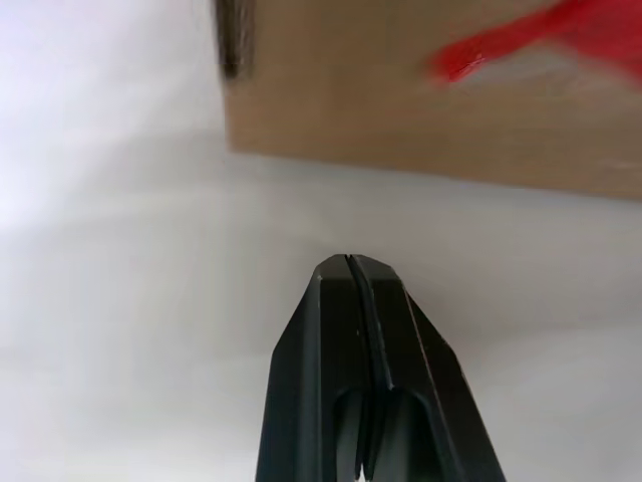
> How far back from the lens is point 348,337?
6.5 cm.
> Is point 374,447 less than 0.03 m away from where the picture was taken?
No.
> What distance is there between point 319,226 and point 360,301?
3.8 cm.
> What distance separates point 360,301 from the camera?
7.2 cm.
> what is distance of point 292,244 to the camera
10.5 cm.
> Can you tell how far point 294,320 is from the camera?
7.3 cm.
